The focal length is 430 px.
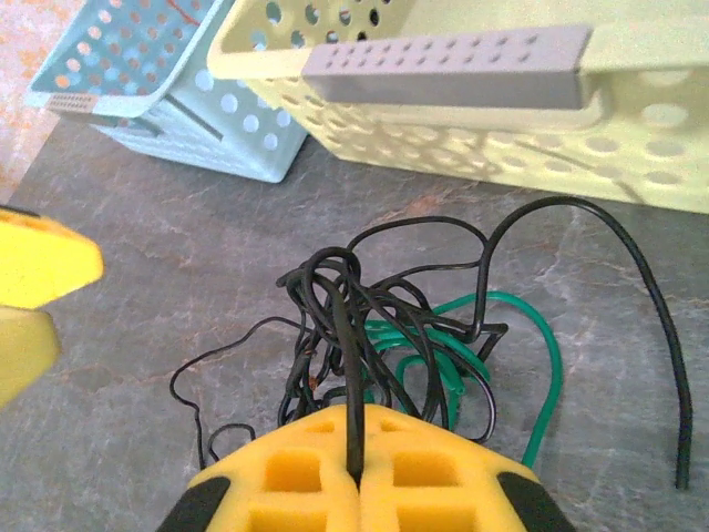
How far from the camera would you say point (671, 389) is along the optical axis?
0.121 meters

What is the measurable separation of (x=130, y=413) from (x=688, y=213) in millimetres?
275

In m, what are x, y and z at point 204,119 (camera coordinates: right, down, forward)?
(-0.070, -0.065, 0.195)

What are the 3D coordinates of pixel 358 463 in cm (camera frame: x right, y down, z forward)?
(0.0, 3.1, 6.7)

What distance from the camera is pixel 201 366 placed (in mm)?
226

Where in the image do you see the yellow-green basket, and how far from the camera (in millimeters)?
(465,122), 132 millimeters

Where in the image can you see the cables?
(376, 323)

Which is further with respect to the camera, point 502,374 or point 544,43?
point 502,374

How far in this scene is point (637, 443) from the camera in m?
0.121

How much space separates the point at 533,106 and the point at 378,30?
0.536 feet

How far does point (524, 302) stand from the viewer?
0.151 metres

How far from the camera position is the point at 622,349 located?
0.131 meters

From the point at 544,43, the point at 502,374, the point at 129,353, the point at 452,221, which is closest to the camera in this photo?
the point at 544,43

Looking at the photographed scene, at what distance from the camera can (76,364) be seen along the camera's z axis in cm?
29.1

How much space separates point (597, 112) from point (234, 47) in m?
0.138

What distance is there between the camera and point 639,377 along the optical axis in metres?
0.126

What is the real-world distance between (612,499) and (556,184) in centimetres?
9.9

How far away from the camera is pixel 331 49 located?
0.124 m

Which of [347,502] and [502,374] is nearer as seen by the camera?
[347,502]
